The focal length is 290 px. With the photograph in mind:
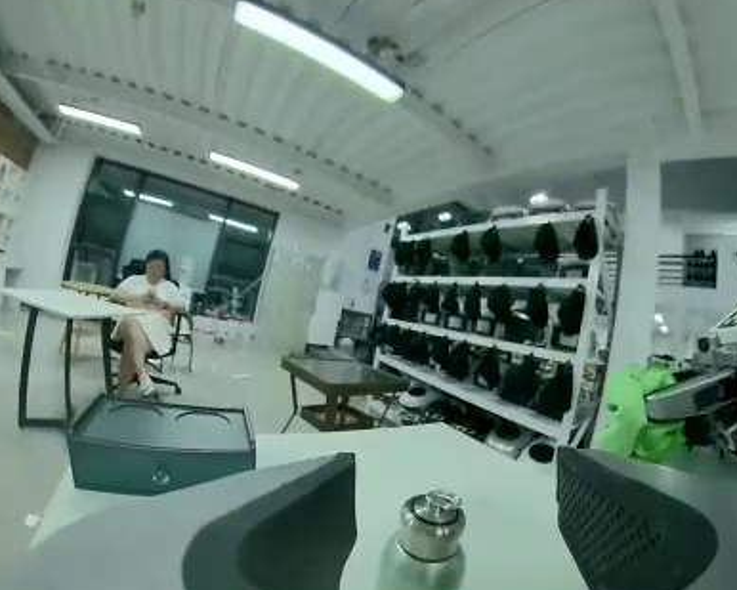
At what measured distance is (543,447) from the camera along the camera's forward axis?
1.380m

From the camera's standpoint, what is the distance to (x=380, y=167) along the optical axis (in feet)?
12.217

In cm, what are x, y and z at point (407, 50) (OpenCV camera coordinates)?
(17.4, -179.8, 178.7)

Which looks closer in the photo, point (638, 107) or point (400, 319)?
point (638, 107)

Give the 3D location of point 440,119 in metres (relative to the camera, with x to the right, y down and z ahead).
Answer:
(0.567, -1.605, 2.355)

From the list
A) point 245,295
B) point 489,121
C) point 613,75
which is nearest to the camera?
point 613,75

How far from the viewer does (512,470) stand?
1.653 feet

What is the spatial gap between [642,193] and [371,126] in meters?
2.631

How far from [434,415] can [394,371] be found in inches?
24.55

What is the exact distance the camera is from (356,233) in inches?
224.73

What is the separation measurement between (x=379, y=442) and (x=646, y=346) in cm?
179.8

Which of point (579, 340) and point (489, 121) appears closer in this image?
point (579, 340)

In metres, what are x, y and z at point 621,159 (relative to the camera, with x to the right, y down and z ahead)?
(1.907, -1.145, 1.600)

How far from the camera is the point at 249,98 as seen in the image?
111.54 inches

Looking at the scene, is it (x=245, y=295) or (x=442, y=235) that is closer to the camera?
(x=442, y=235)

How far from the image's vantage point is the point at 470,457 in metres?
0.570

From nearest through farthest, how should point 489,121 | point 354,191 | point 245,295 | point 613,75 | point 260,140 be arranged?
point 613,75 → point 489,121 → point 260,140 → point 354,191 → point 245,295

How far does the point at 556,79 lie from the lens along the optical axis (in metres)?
1.507

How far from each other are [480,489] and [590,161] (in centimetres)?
260.0

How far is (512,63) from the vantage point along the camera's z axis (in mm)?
1560

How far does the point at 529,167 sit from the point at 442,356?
6.345ft

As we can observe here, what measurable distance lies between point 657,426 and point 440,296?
2.203 m

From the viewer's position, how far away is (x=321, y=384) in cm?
151.1
